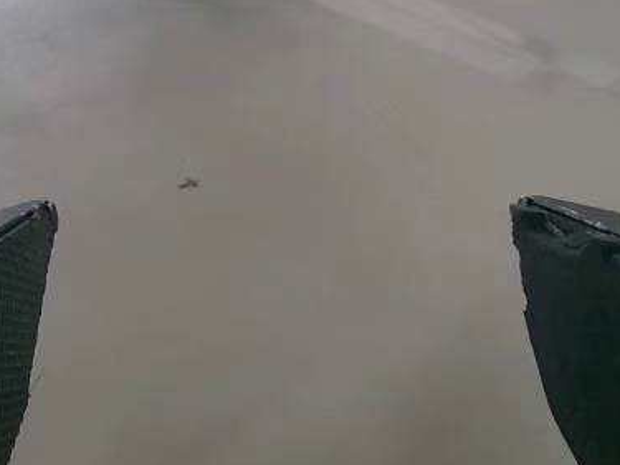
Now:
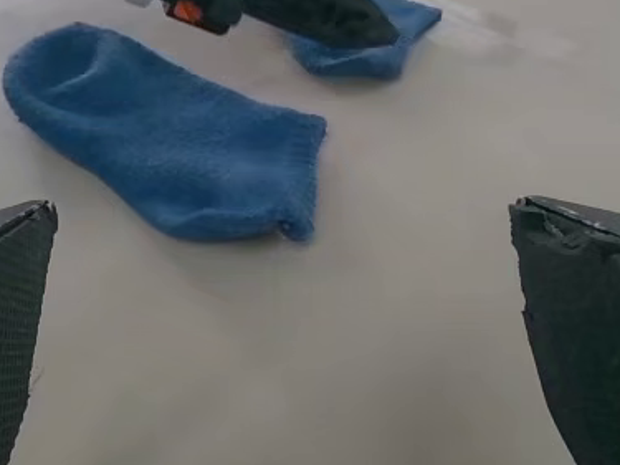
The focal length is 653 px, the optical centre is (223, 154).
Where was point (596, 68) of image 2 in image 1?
out of view
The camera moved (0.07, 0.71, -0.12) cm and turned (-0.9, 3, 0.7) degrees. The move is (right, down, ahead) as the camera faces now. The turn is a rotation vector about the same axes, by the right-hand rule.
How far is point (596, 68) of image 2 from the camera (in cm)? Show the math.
Match in image 1: out of view, so can't triangulate
Depth by eye ≈ 34.5 cm
